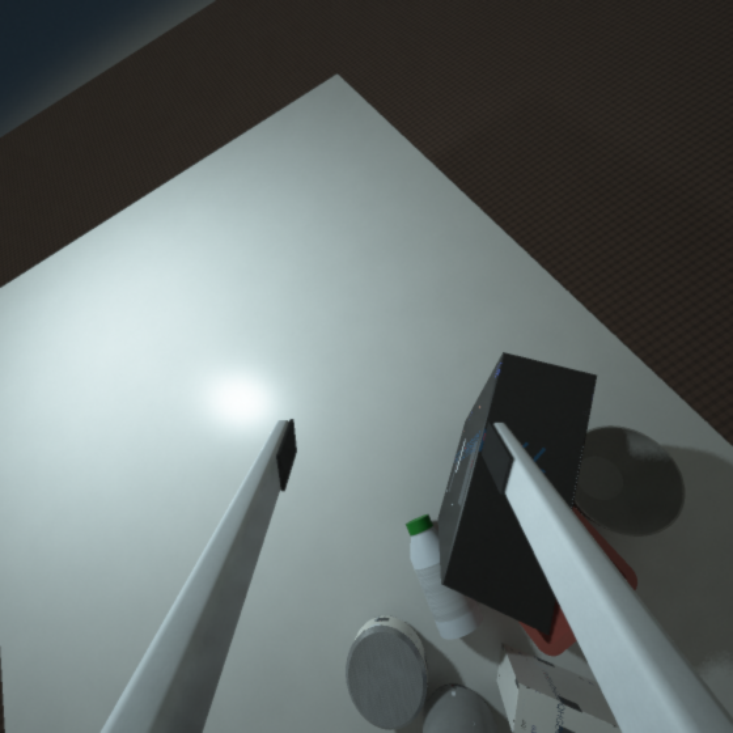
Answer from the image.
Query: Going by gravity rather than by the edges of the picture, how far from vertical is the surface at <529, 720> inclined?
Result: About 90°.
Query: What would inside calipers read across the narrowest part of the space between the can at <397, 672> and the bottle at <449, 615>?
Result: About 27 millimetres.
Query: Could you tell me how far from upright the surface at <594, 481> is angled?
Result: About 90°.
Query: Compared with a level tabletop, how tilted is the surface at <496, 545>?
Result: About 0°.
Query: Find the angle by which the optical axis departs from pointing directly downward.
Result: About 22°.
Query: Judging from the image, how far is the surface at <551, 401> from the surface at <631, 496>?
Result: About 294 millimetres.
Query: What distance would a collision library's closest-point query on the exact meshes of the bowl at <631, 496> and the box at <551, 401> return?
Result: About 57 millimetres.
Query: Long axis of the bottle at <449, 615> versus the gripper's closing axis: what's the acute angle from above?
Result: About 67°.
